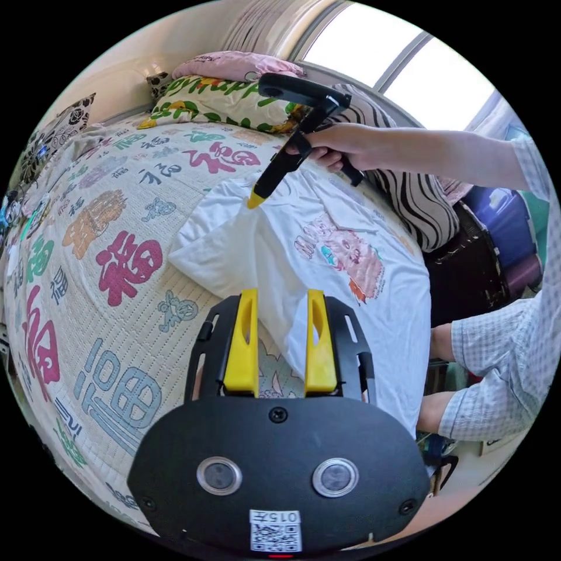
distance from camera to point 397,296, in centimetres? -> 37.8 centimetres
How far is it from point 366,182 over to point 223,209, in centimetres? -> 87.6 centimetres
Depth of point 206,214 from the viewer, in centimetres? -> 27.5 centimetres
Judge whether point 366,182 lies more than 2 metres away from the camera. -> Nope
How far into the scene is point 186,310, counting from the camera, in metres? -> 0.205 metres
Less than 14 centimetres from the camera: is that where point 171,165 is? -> Nope
